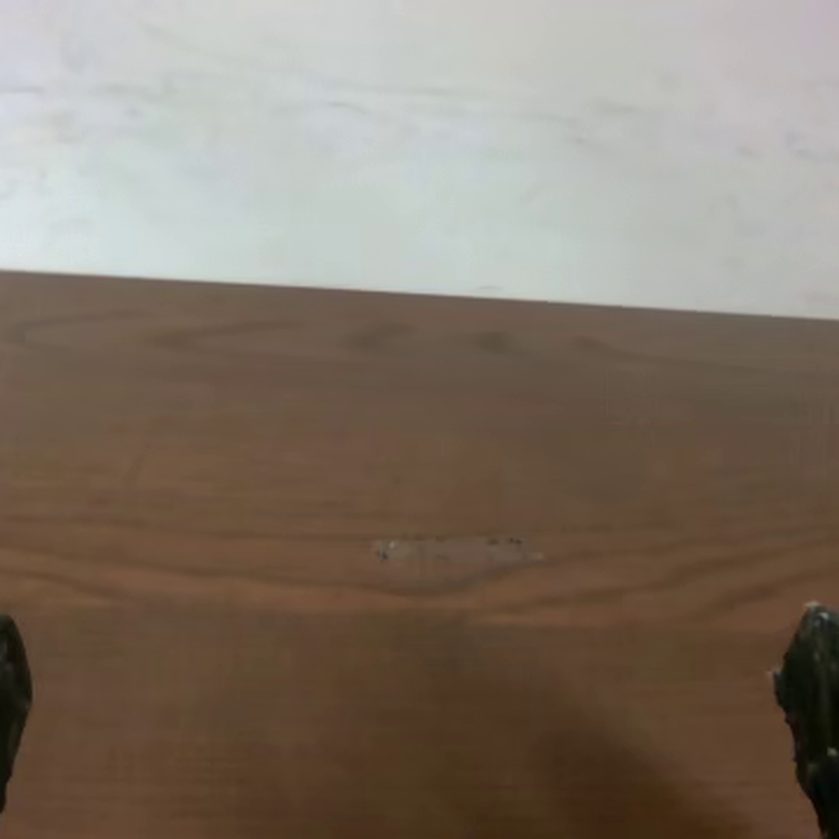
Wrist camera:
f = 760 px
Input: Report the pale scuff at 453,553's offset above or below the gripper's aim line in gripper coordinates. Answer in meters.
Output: Move 0.140m down.
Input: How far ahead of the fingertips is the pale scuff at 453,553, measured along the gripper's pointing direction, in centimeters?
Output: About 23.3cm along the axis.
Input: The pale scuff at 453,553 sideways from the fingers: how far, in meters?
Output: From here, 0.028m to the right.
